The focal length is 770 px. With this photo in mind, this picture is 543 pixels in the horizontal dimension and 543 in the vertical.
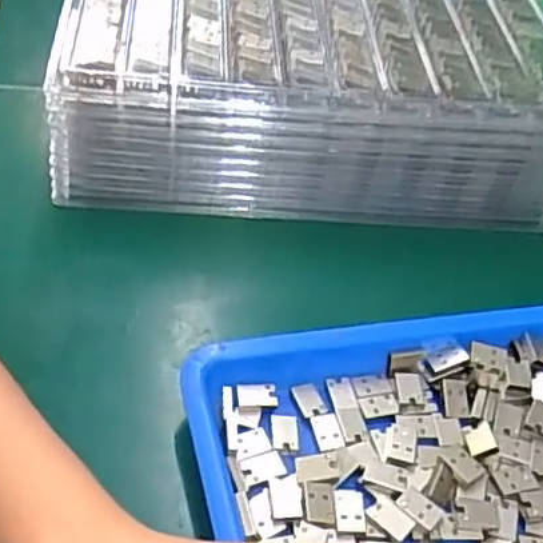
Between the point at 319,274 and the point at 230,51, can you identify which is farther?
the point at 319,274

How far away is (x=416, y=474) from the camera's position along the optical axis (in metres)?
0.326

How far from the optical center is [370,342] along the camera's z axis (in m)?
0.357

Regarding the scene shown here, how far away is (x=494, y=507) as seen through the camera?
31.9 cm

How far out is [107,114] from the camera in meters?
0.406

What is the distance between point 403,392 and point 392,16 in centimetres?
24.5

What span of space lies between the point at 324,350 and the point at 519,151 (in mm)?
173

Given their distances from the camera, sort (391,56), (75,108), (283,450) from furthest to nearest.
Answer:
(391,56) → (75,108) → (283,450)

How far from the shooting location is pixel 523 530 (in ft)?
1.036

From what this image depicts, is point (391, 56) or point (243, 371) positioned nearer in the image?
point (243, 371)

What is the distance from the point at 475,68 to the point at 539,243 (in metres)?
0.113

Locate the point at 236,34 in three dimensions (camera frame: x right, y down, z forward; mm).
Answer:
(-19, -131, 438)

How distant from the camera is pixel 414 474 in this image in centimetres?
32.5

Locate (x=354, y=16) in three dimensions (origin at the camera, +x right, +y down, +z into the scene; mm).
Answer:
(49, -150, 469)

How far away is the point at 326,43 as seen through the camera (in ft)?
1.454

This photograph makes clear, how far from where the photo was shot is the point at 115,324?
0.380m

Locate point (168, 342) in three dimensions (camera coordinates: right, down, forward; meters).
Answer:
(-0.050, 0.035, 0.375)

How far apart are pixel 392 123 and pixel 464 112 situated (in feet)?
0.129

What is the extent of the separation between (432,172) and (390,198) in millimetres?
28

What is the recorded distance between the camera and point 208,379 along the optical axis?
13.14 inches

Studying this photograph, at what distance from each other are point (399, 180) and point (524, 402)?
15.1 cm

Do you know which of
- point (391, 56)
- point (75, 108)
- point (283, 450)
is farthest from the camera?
point (391, 56)

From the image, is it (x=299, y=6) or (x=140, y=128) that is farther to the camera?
(x=299, y=6)
